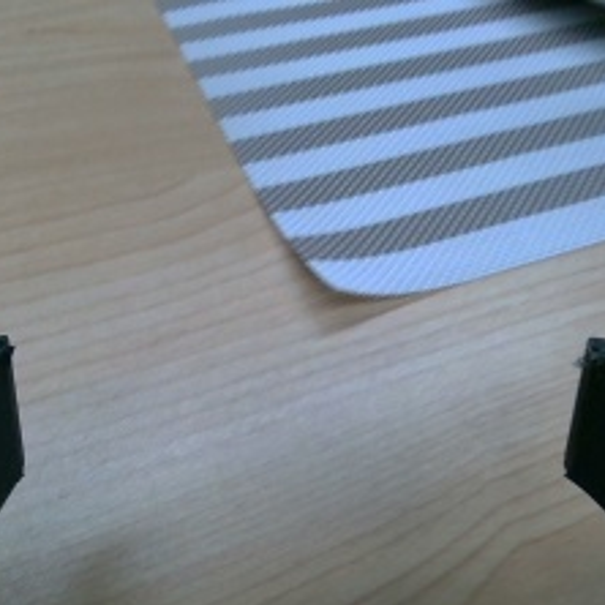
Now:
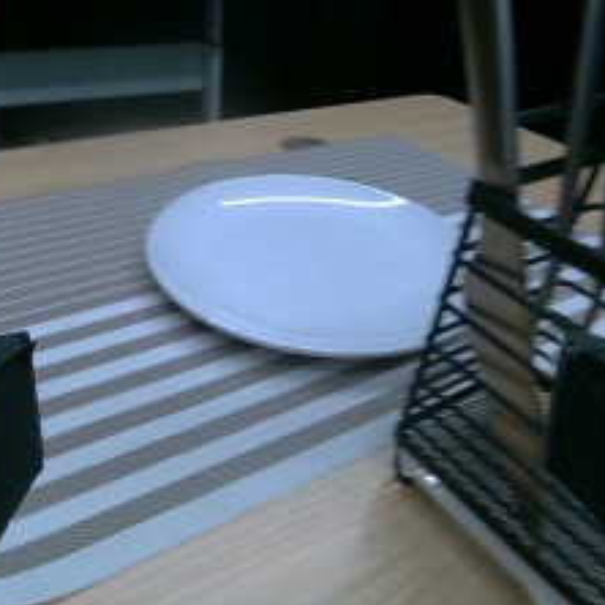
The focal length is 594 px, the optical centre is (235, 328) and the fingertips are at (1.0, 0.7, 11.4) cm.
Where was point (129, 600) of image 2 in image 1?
[510, 309]
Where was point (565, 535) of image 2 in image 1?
out of view
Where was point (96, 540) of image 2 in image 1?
[465, 231]
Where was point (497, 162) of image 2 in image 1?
out of view
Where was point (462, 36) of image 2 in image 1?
out of view
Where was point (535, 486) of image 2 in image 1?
out of view
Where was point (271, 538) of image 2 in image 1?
out of view
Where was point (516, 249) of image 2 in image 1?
out of view
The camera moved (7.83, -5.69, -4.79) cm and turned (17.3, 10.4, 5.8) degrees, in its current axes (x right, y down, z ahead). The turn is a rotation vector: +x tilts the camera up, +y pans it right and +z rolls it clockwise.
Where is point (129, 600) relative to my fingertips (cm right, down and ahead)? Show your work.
Same point in image 1: (510, 309)
Lens distortion: small
Without the rotation = (510, 309) rotated by (-17.3, -10.4, -5.8) degrees = (399, 466)
Disparity in x = 399 − 129 = 270 px
Pixels from centre = 399 − 235 = 164 px
Depth = (focal length × move right − pixels from centre × move ahead) ÷ disparity = (594 × 7.83 − 164 × (-4.79)) ÷ 270 = (4651.02 − (-785.56)) ÷ 270 = 5436.58 ÷ 270 = 20.1 cm
Right of the camera = (x − centre x) × depth ÷ focal length = (129 − 235) × 20.1 ÷ 594 = -3.6 cm
Down from the camera = (y − centre y) × depth ÷ focal length = (600 − 328) × 20.1 ÷ 594 = 9.2 cm
From the fingertips = (right, down, depth) − fingertips = (-3.6, 9.2, 20.1) − (1.0, 0.7, 11.4) = (-4.6, 8.5, 8.7) cm
If I closed now, would that point be between the fingertips? no
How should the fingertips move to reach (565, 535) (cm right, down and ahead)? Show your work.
Same point in image 1: out of view, so can't triangulate
Depth by eye ≈ 22.0 cm
Right of the camera ≈ 12.3 cm
Down from the camera ≈ 7.8 cm
From the fingertips = (right, down, depth) − fingertips = (12.3, 7.8, 22.0) − (1.0, 0.7, 11.4) = (11.3, 7.1, 10.6) cm
If I closed now, would that point be between the fingertips? no
